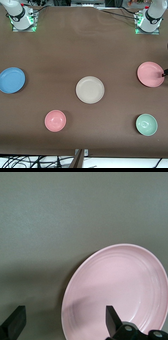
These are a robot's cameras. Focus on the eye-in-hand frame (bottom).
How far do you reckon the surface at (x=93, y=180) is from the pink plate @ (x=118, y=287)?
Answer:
18.0cm
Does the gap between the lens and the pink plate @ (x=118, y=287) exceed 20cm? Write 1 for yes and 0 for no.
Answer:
1
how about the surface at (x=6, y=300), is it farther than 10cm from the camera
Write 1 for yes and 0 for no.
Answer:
1
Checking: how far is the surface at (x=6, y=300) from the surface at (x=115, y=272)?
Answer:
17.4cm
